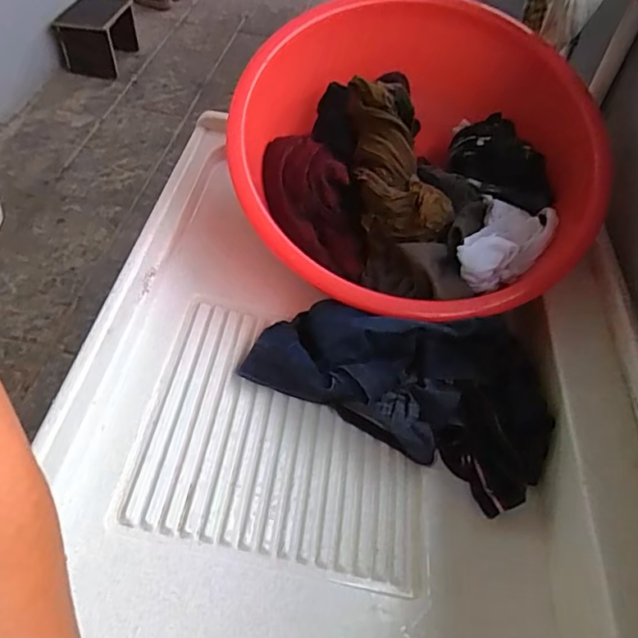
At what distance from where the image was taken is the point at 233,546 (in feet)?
1.581

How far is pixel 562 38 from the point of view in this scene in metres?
0.691

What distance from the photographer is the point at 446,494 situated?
0.568 m

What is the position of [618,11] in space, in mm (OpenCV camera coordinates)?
(365, -376, 679)

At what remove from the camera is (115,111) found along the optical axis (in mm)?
2207

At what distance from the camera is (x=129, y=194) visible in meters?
1.847

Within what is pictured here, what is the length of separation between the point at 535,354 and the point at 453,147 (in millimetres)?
285

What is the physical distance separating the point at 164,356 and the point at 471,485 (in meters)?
0.346

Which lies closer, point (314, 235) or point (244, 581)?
point (244, 581)

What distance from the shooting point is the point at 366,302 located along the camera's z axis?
56.9cm

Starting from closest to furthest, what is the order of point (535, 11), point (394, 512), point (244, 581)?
point (244, 581), point (394, 512), point (535, 11)

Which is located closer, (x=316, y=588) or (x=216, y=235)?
(x=316, y=588)

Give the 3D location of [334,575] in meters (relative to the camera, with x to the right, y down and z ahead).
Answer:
(0.013, 0.223, 0.489)

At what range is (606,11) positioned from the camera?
67.9cm

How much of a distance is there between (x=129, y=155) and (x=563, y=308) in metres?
1.773

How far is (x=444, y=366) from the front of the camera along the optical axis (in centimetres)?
56.0

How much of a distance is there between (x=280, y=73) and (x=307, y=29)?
76 millimetres

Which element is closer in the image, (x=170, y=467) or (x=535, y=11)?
(x=170, y=467)

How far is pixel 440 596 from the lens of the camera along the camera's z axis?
50.2cm

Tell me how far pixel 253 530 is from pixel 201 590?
2.48 inches

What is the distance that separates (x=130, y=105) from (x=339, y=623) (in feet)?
7.417

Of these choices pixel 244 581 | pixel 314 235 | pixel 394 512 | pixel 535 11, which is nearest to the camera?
pixel 244 581

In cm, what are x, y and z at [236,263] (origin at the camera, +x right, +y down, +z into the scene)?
(-10.3, -6.9, 68.7)
